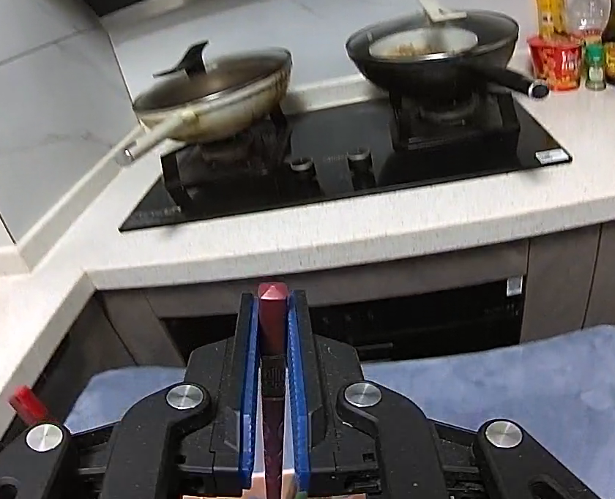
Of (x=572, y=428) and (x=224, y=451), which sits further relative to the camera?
(x=572, y=428)

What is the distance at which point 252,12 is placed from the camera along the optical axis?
960mm

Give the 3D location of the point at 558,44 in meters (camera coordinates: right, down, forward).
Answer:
(0.536, -0.406, 0.771)

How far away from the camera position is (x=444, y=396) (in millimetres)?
425

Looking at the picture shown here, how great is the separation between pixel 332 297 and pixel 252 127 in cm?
39.8

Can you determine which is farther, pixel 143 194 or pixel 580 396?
pixel 143 194

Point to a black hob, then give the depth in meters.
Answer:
(344,164), 0.758 meters

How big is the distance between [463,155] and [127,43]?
0.878 metres

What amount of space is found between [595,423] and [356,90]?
2.917ft

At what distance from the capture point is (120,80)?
1059 mm

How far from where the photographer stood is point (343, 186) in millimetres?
700

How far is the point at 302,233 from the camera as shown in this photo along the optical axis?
627mm

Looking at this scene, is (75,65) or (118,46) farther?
(118,46)

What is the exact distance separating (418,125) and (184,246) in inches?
18.16

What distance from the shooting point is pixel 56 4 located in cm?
79.1

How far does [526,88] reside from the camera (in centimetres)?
45.9

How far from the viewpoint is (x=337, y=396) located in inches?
3.21

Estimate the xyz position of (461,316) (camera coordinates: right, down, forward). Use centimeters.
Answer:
(24.1, 10.8, 67.9)

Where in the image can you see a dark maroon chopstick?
(272, 407)
